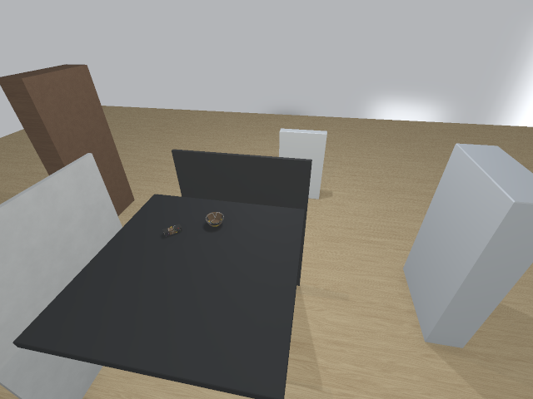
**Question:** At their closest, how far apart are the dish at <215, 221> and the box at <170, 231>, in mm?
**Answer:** 101

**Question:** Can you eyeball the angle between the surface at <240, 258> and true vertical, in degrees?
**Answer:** 90

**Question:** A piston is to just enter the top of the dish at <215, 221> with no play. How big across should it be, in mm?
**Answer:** 75

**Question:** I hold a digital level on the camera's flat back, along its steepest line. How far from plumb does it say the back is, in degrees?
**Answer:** 35

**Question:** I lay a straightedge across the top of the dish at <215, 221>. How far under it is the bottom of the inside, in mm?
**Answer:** 26

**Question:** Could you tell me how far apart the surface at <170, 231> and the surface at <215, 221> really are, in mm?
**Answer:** 188

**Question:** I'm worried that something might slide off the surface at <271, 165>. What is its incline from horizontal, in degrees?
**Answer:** 90

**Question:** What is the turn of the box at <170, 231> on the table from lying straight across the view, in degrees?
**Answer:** 31

